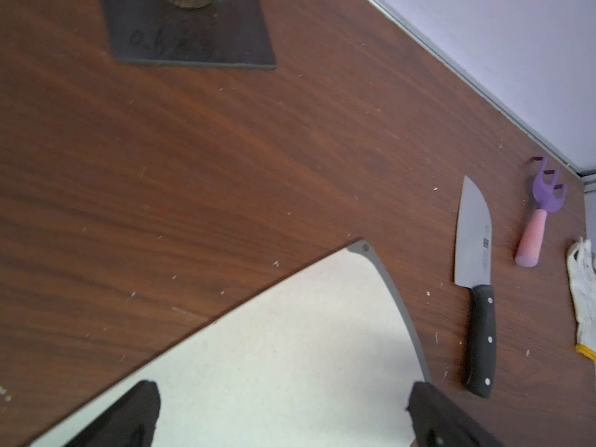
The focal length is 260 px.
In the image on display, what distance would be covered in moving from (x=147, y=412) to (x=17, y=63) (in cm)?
24.4

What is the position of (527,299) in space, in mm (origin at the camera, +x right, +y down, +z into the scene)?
(350, 109, 407)

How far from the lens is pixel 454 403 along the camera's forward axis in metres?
0.300

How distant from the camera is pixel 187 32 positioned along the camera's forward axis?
0.770 feet

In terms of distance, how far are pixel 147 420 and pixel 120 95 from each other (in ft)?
0.725

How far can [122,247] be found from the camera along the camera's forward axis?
0.596ft

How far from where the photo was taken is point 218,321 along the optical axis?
7.89 inches

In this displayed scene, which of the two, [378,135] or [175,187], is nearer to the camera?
[175,187]

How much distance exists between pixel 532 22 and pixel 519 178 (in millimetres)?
211

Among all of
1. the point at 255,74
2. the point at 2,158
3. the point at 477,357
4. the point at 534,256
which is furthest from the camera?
the point at 534,256

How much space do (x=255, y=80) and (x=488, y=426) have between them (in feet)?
1.528

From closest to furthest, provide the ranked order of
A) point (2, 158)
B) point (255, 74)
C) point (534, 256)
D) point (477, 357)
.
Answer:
point (2, 158) → point (255, 74) → point (477, 357) → point (534, 256)

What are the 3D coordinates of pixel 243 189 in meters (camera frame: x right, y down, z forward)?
(-0.051, -0.028, 0.233)

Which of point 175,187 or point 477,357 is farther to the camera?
point 477,357

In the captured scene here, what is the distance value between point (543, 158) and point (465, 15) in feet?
0.874

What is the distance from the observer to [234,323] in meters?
0.206

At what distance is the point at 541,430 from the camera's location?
364mm

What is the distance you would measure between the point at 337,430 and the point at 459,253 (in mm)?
254

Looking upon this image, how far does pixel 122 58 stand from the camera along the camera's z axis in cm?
20.7

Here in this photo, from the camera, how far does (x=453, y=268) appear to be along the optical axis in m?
0.344

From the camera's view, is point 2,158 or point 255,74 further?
point 255,74

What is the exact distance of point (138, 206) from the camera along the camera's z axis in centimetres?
19.2

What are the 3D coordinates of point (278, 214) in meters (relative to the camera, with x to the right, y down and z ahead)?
(-0.019, -0.007, 0.244)
